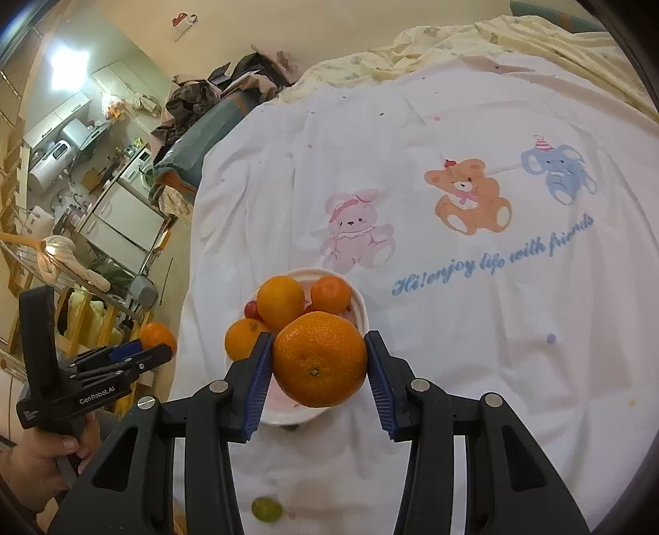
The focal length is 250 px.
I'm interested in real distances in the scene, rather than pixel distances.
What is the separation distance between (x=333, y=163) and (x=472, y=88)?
374 mm

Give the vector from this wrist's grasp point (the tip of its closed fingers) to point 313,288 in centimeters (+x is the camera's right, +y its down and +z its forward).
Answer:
(-0.8, -2.0, 15.2)

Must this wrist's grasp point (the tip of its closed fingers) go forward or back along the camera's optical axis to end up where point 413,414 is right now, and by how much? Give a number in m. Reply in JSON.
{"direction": "back", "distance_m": 0.065}

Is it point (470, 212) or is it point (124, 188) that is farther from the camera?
point (124, 188)

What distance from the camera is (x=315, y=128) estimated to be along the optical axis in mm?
493

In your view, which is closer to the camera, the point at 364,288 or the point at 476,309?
the point at 476,309

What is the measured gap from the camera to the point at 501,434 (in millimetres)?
46

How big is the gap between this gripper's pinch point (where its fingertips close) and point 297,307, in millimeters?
167

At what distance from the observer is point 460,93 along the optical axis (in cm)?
37.5

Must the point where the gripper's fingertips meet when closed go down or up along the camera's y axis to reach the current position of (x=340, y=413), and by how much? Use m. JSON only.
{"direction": "down", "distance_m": 0.107}

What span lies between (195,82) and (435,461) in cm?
104.2

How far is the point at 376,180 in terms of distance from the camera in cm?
36.8

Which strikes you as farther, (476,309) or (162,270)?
(162,270)

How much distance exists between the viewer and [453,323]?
21.6cm

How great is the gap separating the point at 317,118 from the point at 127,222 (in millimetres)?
2443

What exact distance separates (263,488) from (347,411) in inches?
5.55

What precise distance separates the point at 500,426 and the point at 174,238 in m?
2.506

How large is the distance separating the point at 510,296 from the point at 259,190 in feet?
1.582

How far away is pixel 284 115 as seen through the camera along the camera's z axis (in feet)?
2.093

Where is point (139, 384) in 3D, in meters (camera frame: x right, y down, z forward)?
(-1.104, 0.676, 1.151)

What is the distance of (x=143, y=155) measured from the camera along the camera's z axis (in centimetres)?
215.7

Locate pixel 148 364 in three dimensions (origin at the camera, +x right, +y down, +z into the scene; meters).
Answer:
(-0.153, 0.081, 0.179)

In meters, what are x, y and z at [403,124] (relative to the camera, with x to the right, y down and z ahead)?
(0.159, -0.283, 0.401)

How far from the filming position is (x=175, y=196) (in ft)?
2.526

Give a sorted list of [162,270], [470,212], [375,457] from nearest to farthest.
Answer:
[375,457] < [470,212] < [162,270]

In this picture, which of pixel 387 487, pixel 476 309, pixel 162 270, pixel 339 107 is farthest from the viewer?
pixel 162 270

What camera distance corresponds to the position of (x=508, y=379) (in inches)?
6.58
